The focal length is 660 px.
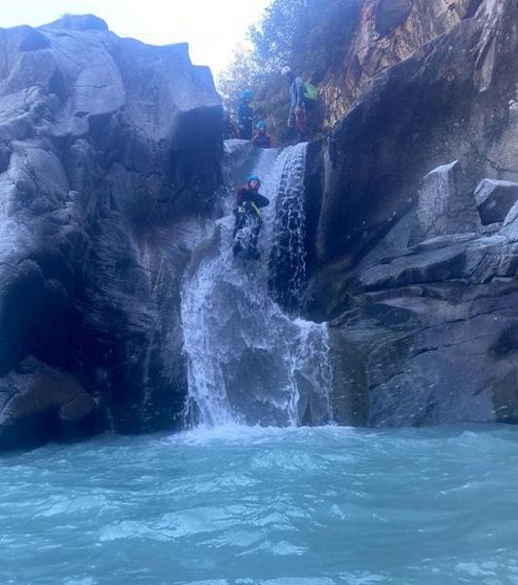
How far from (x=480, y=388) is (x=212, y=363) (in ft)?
13.6

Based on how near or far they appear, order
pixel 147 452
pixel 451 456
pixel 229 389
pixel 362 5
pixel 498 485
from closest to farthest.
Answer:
1. pixel 498 485
2. pixel 451 456
3. pixel 147 452
4. pixel 229 389
5. pixel 362 5

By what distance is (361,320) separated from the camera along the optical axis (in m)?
9.92

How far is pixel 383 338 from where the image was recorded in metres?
9.41

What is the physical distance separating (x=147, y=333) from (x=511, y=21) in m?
7.90

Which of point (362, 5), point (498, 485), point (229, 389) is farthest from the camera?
point (362, 5)

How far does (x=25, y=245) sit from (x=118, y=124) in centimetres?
421

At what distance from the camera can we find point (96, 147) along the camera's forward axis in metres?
12.0

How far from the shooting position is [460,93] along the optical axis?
11.6 metres

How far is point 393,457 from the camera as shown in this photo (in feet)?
21.7

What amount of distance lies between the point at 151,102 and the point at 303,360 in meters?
6.74

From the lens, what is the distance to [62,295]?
384 inches

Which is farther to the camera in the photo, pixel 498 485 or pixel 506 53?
pixel 506 53

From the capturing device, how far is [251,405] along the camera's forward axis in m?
9.90

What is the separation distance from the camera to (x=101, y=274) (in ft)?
35.7

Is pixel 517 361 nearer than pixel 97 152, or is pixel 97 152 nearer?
pixel 517 361

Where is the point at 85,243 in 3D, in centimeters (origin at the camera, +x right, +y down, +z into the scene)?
(-272, -77, 1037)

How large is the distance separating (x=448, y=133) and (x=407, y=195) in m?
1.32

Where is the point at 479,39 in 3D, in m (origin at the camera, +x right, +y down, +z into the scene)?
(3.78, -4.33, 11.34)

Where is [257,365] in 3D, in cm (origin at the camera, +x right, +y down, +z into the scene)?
(-2, 113, 1030)

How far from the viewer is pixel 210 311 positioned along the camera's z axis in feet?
36.8

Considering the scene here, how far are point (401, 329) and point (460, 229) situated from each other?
7.58 ft

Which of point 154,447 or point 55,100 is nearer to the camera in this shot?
point 154,447
